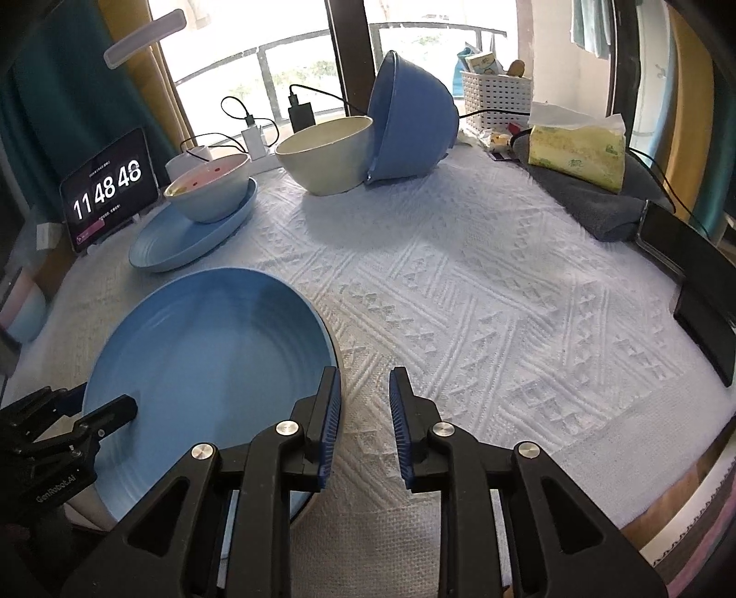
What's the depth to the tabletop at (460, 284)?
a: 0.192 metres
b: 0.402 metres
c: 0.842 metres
a
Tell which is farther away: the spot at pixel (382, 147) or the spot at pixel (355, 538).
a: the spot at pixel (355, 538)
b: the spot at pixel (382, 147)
b
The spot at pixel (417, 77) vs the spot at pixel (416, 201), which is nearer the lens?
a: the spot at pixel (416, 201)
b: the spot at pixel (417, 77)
b
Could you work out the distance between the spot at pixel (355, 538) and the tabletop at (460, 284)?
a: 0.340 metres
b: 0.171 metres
b
